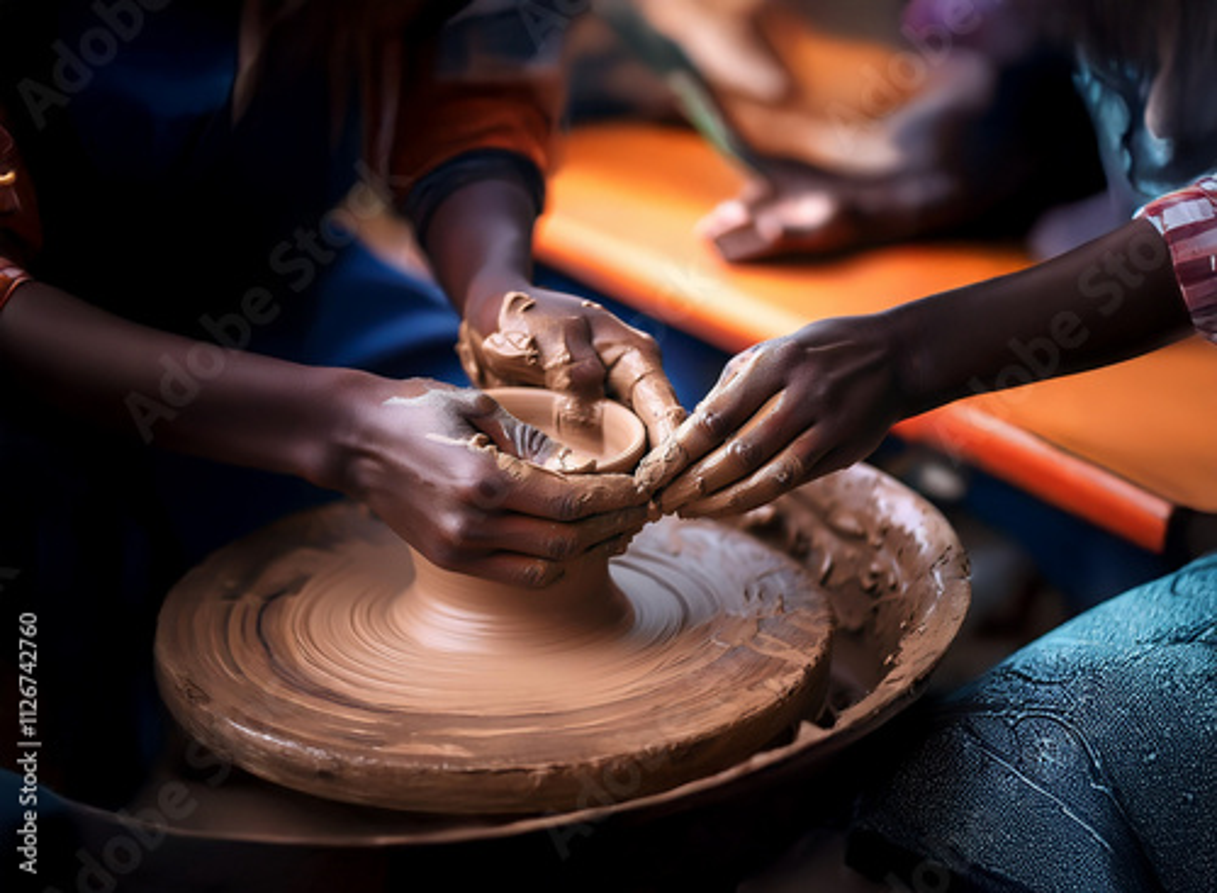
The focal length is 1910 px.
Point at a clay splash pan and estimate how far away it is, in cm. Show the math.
Pixel: (862, 670)
Edge pixels: (183, 823), (965, 590)
Size in pixels = √((965 − 183)² + (823 − 590)²) = 816 px
Actual size ≈ 41.0 cm
Depth = focal length × actual size / size in pixels = 1910 × 41.0 / 816 = 96.0 cm
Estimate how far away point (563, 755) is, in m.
0.807
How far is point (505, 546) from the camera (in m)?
0.831
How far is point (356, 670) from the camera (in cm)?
88.3
